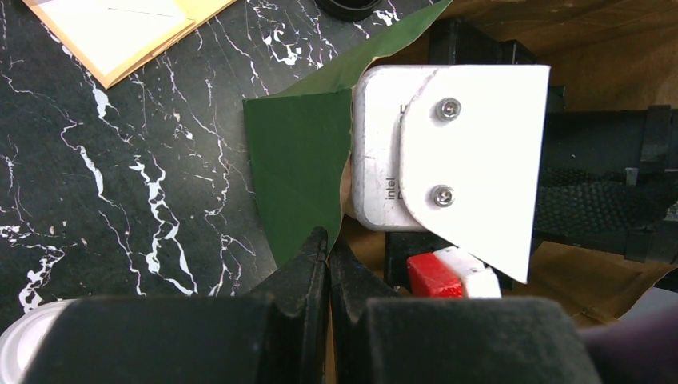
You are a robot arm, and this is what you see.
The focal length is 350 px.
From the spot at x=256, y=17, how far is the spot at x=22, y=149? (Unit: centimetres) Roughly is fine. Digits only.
25
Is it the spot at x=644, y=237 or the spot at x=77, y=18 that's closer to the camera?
spot at x=644, y=237
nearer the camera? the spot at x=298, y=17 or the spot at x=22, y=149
spot at x=22, y=149
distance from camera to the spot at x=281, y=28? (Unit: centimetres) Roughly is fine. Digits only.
37
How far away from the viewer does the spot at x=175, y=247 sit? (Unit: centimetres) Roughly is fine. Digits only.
34
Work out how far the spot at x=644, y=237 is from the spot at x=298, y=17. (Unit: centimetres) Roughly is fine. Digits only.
36
